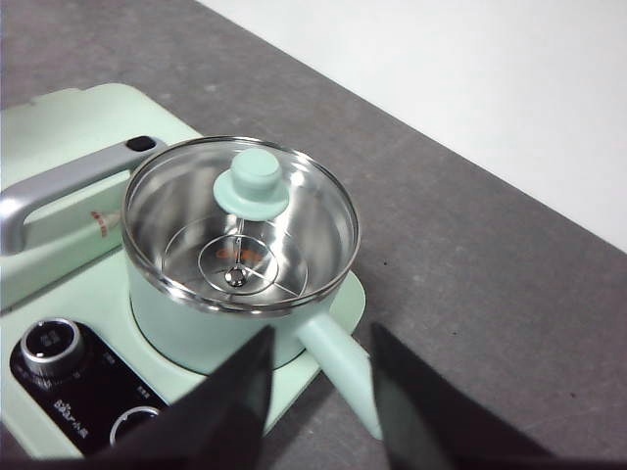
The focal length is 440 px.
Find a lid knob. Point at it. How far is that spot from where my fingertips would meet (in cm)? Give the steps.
Where the fingertips would meet: at (324, 339), depth ≈ 12.3 cm
Lid knob: at (251, 191), depth ≈ 27.1 cm
Ahead = object depth - fingertip depth = 27.1 - 12.3 = 14.8 cm
Right of the fingertips ≈ -4.4 cm
Down from the fingertips ≈ -5.6 cm
Total distance = √(ahead² + right² + down²) = √(14.8² + (-4.4)² + (-5.6)²) = 16.4 cm
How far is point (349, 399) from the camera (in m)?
0.269
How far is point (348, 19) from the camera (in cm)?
70.2
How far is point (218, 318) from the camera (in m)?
0.253
